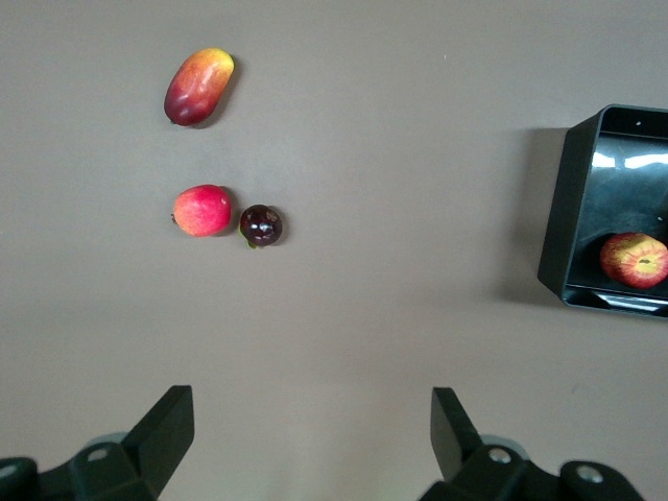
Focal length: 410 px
Question: Going by the photo, to move the apple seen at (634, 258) to where the pinkish-red fruit seen at (203, 209) is, would you go right or left?
Answer: left

Question: Which way, left or right, should the pinkish-red fruit seen at (203, 209) be dragged across the image to reach the box seen at (611, 188)?
Answer: right

Question: Given the dark fruit seen at (261, 224), is the apple left or right of it in the image?
Answer: right

Question: is the pinkish-red fruit seen at (203, 209) more than 4cm across
Write 1 for yes and 0 for no.
Answer: 1

Question: Would you say the dark fruit seen at (261, 224) is wider than 4cm? Write 1 for yes and 0 for no.
Answer: 1

